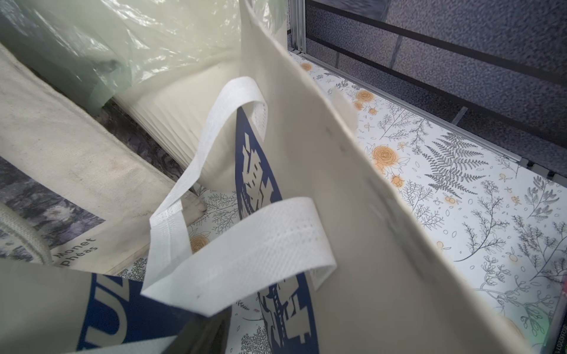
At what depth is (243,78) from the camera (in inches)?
4.36

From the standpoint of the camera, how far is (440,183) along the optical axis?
34.1cm

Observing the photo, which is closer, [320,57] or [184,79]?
[184,79]

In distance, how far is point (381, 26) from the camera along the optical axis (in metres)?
0.467

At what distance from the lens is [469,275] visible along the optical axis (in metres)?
0.265

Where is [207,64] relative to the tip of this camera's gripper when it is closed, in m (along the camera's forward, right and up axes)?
(0.068, -0.065, 0.136)

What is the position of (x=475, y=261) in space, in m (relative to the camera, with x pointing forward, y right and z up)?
(0.274, 0.260, -0.111)

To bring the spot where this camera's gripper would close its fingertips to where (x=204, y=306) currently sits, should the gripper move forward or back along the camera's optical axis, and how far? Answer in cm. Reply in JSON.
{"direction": "back", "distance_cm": 3.1}

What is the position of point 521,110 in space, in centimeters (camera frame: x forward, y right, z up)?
(36.6, 43.3, 11.3)

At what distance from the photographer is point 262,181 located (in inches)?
5.17

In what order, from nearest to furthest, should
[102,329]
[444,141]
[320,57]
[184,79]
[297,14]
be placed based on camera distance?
[102,329] < [184,79] < [444,141] < [297,14] < [320,57]

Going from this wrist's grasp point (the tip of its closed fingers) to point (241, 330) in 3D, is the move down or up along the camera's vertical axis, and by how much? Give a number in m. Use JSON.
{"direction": "down", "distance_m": 0.135}

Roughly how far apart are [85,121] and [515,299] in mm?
509

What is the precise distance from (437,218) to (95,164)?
1.501 feet

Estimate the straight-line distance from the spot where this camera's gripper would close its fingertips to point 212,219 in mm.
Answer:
275

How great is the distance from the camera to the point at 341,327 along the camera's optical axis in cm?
7.3

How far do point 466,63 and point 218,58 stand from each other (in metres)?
0.479

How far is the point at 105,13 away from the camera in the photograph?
0.131 m

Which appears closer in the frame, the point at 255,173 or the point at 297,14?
the point at 255,173

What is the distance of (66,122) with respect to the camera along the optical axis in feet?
0.587

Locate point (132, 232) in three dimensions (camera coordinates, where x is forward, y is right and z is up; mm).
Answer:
(288, -223, -77)

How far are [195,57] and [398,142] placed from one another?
382 millimetres

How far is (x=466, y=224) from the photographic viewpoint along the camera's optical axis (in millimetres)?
301

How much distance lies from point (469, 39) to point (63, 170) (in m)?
0.631

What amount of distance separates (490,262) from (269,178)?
345 mm

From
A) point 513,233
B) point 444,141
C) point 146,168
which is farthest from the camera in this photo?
point 444,141
